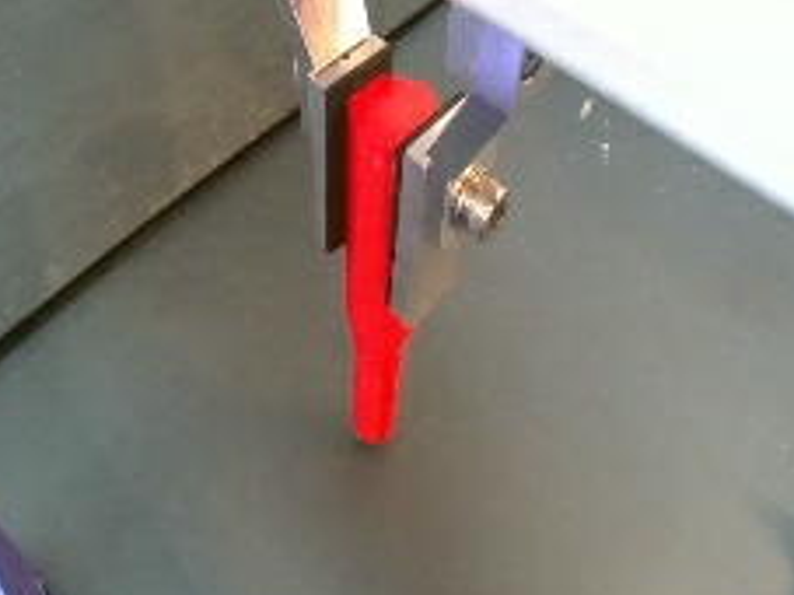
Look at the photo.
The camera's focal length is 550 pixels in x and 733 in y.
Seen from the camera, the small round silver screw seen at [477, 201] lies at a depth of 12 cm.
